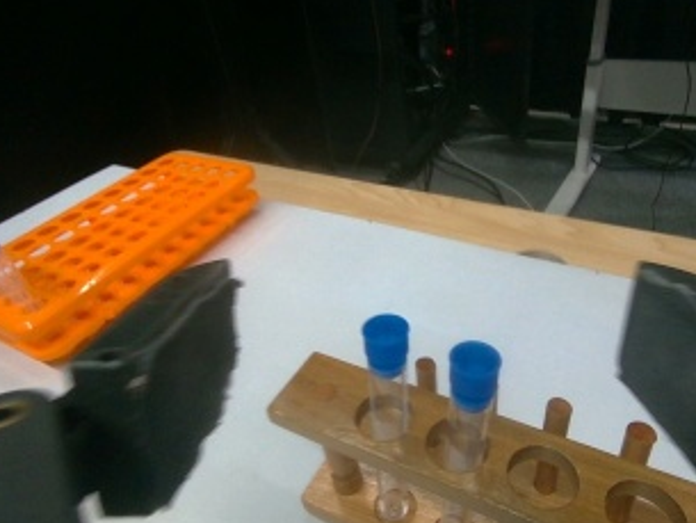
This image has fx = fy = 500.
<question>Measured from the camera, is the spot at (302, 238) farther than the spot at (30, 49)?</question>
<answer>no</answer>
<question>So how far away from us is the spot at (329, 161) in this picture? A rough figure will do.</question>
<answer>172 cm</answer>
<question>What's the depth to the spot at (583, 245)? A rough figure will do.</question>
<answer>42 cm</answer>
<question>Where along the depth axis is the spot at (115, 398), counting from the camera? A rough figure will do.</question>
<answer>6 cm</answer>
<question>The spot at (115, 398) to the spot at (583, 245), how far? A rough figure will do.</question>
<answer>42 cm</answer>
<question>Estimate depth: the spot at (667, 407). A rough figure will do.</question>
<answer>8 cm</answer>
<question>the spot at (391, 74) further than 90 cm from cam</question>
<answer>yes</answer>
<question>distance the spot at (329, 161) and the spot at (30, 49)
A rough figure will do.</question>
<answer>88 cm</answer>
